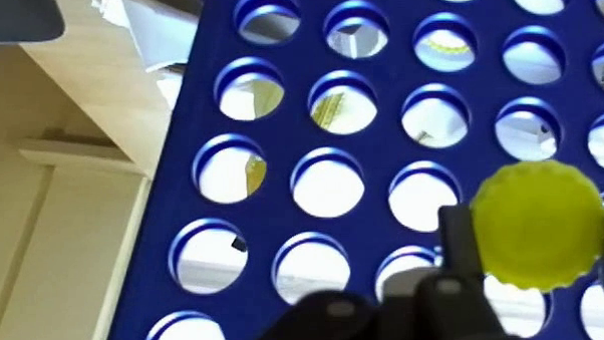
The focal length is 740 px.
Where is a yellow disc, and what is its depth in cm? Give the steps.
Location: (537, 205)
Edge pixels: (527, 162), (553, 287)
Size in the image = sqrt((553 - 527)^2 + (287 - 162)^2) = 128 px
Physical size: about 2.8 cm
Distance = focal length * physical size / size in the image = 740 * 2.8 / 128 = 16.2 cm
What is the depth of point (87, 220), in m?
0.860
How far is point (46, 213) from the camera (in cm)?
86.5
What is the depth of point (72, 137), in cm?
88.8
